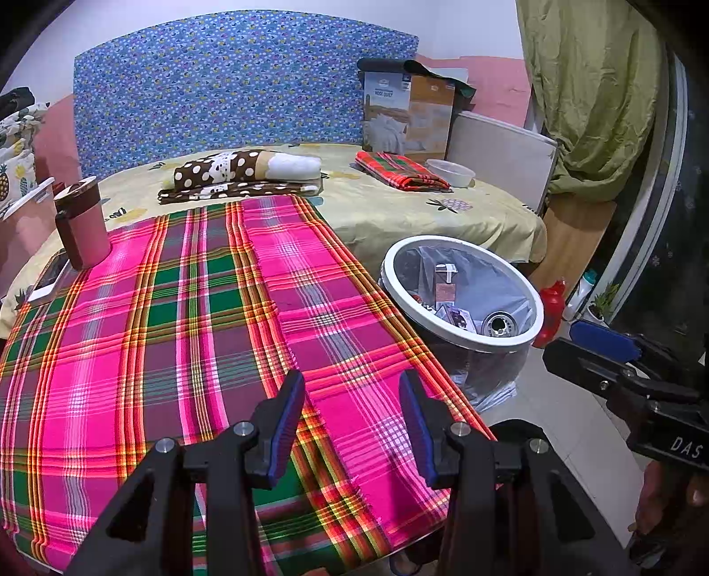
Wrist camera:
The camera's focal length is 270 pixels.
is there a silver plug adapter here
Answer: No
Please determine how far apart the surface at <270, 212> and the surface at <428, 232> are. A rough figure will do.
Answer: About 44 cm
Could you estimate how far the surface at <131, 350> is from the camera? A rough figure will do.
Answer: About 20 cm
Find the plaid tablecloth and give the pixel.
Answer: <176, 311>
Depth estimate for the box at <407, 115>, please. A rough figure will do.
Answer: About 106 cm
